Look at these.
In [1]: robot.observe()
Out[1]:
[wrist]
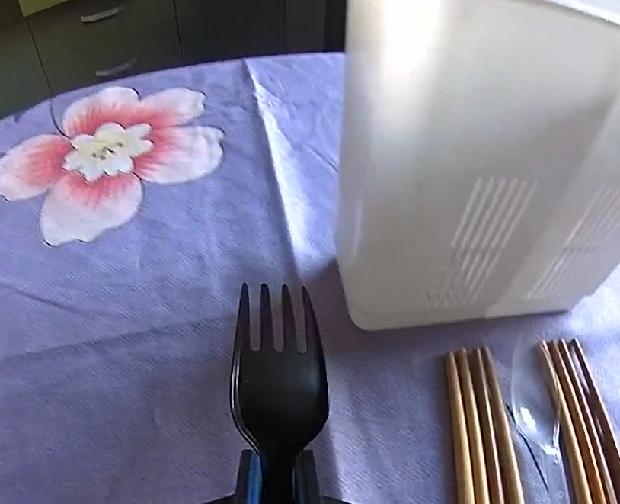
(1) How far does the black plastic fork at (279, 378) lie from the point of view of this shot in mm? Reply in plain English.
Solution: The black plastic fork at (279, 378) sits 118 mm from the camera.
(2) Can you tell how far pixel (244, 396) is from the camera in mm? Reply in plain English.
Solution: The camera is separated from pixel (244, 396) by 116 mm.
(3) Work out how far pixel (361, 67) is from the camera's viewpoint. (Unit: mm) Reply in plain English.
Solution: Pixel (361, 67) has a depth from the camera of 133 mm.
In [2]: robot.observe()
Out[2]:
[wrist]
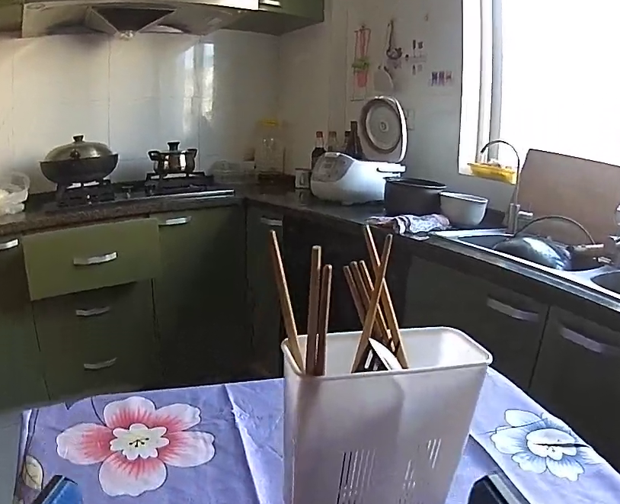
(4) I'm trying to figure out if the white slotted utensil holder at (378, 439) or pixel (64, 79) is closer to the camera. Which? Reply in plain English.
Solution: Of the white slotted utensil holder at (378, 439) and pixel (64, 79), the lower depth value goes to the white slotted utensil holder at (378, 439).
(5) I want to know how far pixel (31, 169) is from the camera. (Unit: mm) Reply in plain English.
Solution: The distance from the camera to pixel (31, 169) is 1817 mm.
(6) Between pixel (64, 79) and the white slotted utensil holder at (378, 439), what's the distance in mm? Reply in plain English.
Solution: In the real scene, pixel (64, 79) and the white slotted utensil holder at (378, 439) are separated by 2129 mm, point to point.
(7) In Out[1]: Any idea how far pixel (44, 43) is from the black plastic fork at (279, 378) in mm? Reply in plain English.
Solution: Measured in 3D, the distance from pixel (44, 43) to the black plastic fork at (279, 378) is 1553 mm.
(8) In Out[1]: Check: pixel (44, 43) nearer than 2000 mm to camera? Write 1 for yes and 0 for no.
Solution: 1
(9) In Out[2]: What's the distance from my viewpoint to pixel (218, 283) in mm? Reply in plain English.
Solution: The depth of pixel (218, 283) is 1853 mm.
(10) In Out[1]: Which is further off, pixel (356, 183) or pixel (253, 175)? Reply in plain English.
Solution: Ranking pixel (356, 183) and pixel (253, 175) by depth, the farther comes out as pixel (253, 175).
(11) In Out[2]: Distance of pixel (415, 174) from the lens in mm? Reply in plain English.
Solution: Relative to the camera, pixel (415, 174) sits at a depth of 1844 mm.
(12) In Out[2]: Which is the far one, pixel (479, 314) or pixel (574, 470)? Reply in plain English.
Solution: Comparing pixel (479, 314) with pixel (574, 470), the object at greater depth is pixel (479, 314).
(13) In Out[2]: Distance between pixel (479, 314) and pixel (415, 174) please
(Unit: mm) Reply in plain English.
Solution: As the crow flies, pixel (479, 314) to pixel (415, 174) is 970 mm.
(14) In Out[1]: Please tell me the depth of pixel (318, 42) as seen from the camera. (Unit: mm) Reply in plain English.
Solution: Pixel (318, 42) sits 1499 mm from the camera.
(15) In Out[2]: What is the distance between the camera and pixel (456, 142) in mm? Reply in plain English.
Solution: In camera coordinates, pixel (456, 142) has a depth of 1672 mm.
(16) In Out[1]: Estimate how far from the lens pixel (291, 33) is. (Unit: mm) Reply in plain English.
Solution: The z-distance from the camera to pixel (291, 33) is 1643 mm.
